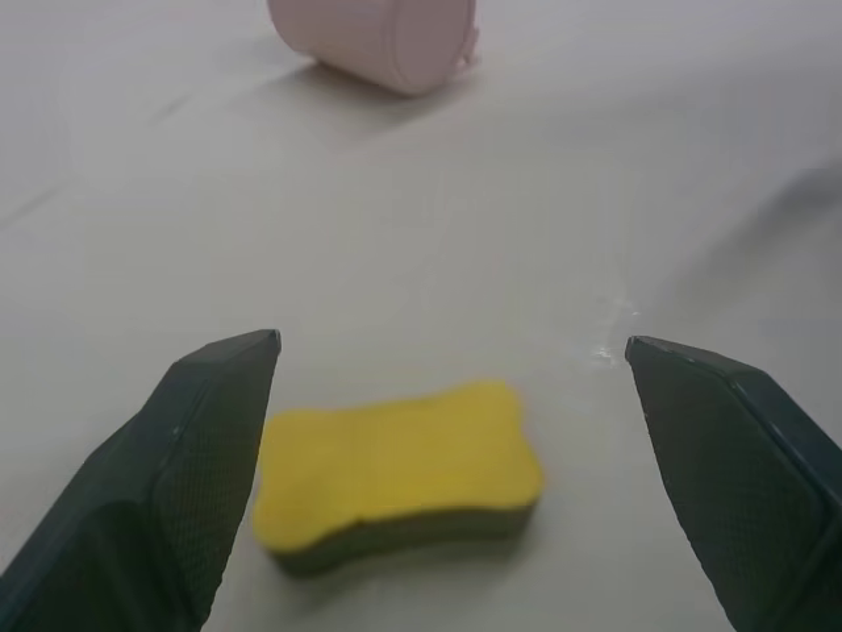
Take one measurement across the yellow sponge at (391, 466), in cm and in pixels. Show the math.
True span: about 3.5 cm
Endpoints: (380, 403), (406, 546)
Span in the image = sqrt((406 - 380)^2 + (546 - 403)^2) = 145 px
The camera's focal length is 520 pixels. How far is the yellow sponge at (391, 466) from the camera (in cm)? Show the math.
Distance = focal length * true span / span in the image = 520 * 3.5 / 145 = 12.6 cm
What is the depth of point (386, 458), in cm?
12.6
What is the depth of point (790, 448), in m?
0.06
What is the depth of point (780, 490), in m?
0.06
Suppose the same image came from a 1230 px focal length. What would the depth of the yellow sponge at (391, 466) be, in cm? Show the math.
Distance = focal length * true span / span in the image = 1230 * 3.5 / 145 = 29.7 cm
